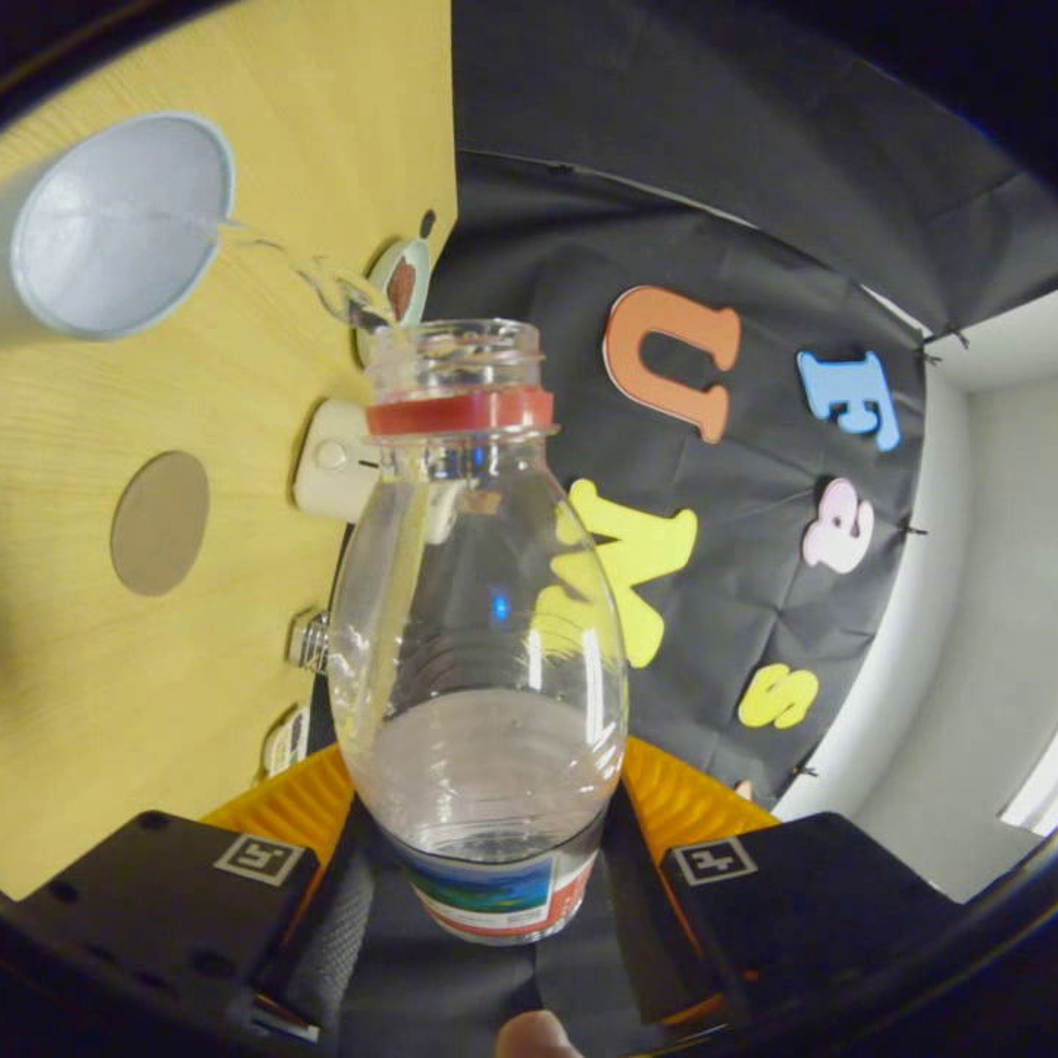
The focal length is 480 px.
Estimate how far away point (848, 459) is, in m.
0.952
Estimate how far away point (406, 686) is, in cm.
8.3
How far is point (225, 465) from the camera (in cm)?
35.5
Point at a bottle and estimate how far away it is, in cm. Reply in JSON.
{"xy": [472, 637], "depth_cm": 8.1}
